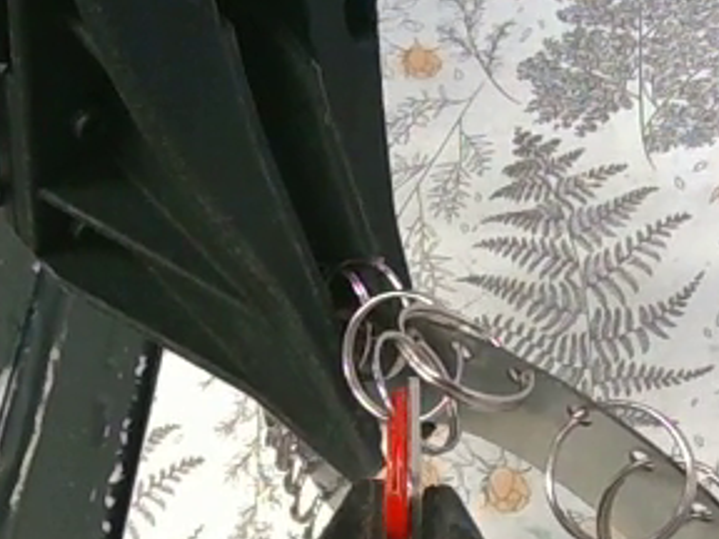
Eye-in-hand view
camera to the spot at pixel x=465, y=1 distance pls
Give it in millimeters. Roughly is fine. 503
Check whether the distance from the camera to the spot at pixel x=240, y=228 is below 300mm. Yes
farther from camera: the spot at pixel x=687, y=325 than the spot at pixel x=185, y=315? Yes
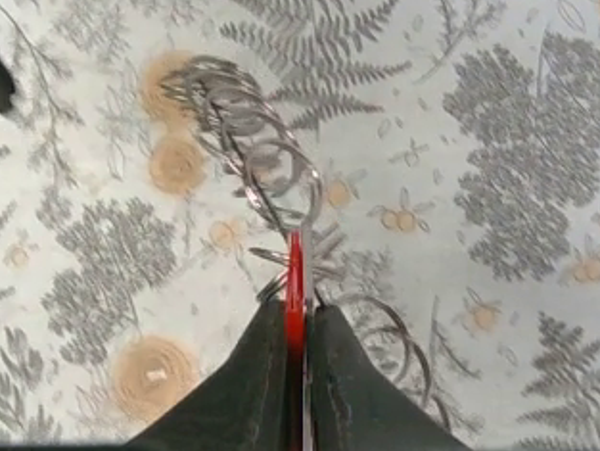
camera to the spot at pixel x=545, y=304 distance pls
Give it in millimeters. Roughly is fine. 365
Check whether the distance from the camera to the spot at pixel x=508, y=141 is below 530mm. Yes
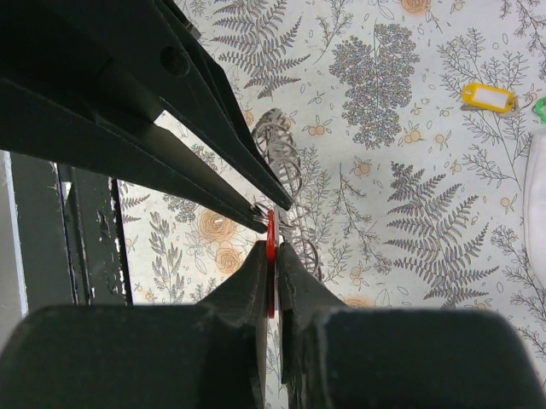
camera to the spot at pixel x=519, y=48 distance pls
Give it in millimeters. Roughly is fine. 327
Check whether the distance from the camera to the spot at pixel x=55, y=225 is below 720mm. Yes
